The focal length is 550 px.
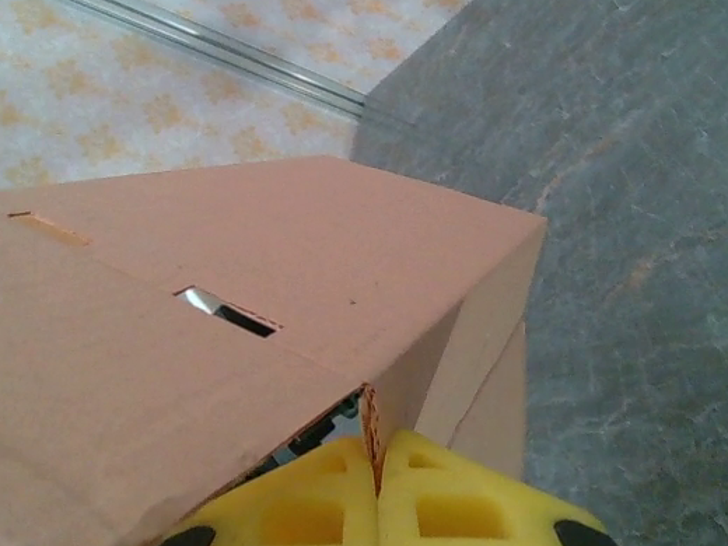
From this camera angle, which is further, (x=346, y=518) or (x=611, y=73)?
(x=611, y=73)

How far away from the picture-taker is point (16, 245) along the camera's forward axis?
101mm

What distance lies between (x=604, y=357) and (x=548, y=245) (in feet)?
0.319

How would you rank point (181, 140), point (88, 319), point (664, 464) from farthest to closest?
1. point (181, 140)
2. point (664, 464)
3. point (88, 319)

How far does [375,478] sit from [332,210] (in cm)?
9.1

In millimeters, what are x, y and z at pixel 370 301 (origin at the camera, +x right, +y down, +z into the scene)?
(1, 5, 105)

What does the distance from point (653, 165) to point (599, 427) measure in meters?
0.157

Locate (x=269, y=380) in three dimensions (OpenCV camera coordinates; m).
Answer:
(-0.013, 0.015, 0.077)

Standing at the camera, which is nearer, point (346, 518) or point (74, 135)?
point (346, 518)

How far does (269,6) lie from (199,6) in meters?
0.107

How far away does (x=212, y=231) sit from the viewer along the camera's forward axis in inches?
4.85

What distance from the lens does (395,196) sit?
18.3 cm

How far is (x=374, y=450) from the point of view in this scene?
8.4 cm

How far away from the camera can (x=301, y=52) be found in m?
0.788

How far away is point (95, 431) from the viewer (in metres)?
0.063

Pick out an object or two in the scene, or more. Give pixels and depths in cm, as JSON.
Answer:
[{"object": "metal rail", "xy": [136, 10], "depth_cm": 74.1}]

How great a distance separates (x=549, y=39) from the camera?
446mm

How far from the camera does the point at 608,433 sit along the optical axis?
303 mm
